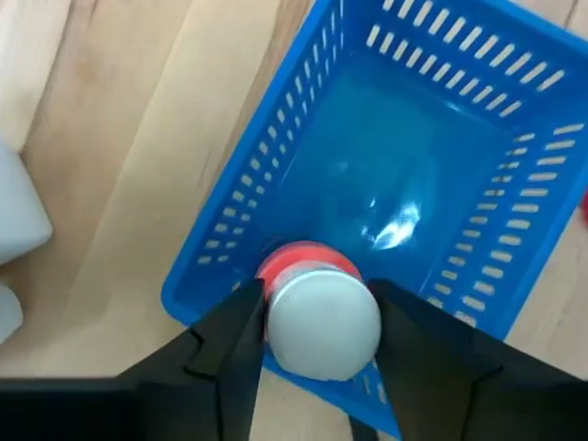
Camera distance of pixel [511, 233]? Roughly 16.0 cm
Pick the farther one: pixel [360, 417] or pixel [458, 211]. Pixel [458, 211]
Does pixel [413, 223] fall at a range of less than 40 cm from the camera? Yep
